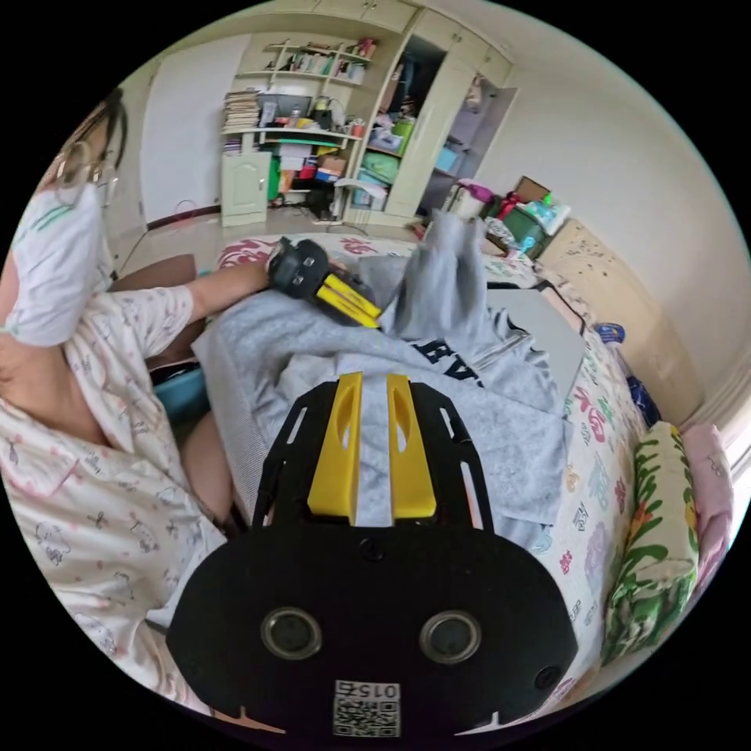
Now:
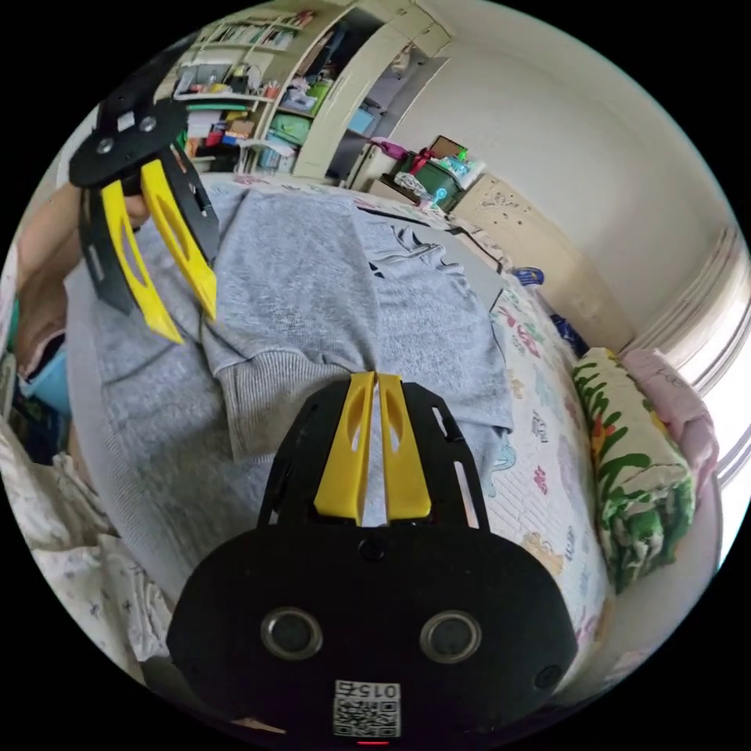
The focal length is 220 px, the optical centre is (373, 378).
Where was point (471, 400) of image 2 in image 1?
[528, 504]
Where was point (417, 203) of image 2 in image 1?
[505, 253]
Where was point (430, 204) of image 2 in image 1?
[518, 254]
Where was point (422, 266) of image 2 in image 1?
[513, 360]
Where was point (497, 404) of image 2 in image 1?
[547, 507]
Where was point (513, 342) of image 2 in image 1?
[581, 431]
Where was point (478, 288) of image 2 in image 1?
[559, 372]
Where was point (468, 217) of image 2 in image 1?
[555, 266]
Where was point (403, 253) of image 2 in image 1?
[498, 348]
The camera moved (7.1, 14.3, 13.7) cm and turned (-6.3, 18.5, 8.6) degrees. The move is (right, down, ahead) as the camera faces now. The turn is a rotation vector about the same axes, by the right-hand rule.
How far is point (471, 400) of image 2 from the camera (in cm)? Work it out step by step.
Match in image 1: (528, 504)
Lens distortion: too large to triangulate
Estimated depth ≈ 33.1 cm
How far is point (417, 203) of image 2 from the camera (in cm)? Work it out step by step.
Match in image 1: (505, 253)
Lens distortion: too large to triangulate
Estimated depth ≈ 180.8 cm
